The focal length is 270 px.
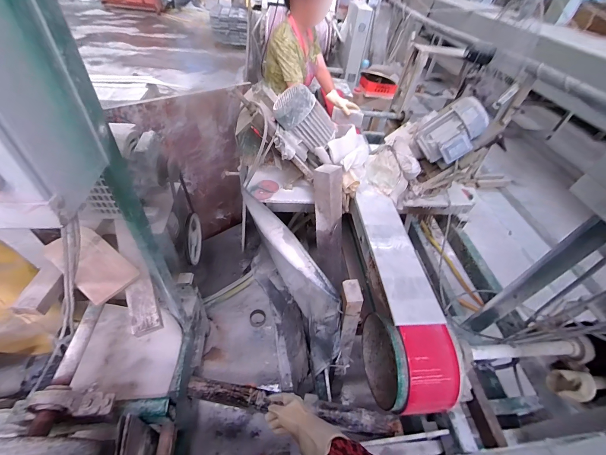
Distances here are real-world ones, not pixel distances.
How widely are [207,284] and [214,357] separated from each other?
400 millimetres

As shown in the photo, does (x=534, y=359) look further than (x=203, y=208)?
No

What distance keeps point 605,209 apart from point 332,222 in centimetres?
73.8

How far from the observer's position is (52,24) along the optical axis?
35.3 cm

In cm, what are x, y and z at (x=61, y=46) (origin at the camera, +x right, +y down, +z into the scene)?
(-32.7, -24.5, 37.0)

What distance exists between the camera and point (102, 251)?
77.4 centimetres

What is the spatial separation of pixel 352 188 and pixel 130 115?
862mm

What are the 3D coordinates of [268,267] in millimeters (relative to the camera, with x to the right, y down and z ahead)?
(-200, 229, 1567)

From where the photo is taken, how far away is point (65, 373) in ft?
2.245

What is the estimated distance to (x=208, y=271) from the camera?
5.290 ft

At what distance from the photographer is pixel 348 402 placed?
1.356 metres

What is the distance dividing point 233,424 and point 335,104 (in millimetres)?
1616

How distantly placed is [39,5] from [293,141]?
0.748 m

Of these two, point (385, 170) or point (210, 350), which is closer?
point (385, 170)

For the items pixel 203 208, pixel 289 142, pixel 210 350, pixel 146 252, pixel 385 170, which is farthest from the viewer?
pixel 203 208

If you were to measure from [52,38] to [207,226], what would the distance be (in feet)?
4.803

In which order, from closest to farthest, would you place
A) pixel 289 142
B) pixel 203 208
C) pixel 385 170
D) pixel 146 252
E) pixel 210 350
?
pixel 146 252 → pixel 289 142 → pixel 385 170 → pixel 210 350 → pixel 203 208

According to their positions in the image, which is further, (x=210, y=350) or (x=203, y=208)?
(x=203, y=208)

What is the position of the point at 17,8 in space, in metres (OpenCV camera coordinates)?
(-0.323, -0.248, 0.310)

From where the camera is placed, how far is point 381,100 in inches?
85.21

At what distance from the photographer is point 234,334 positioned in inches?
55.48

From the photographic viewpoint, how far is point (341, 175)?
1.037 meters

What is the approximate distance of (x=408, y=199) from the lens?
1206mm
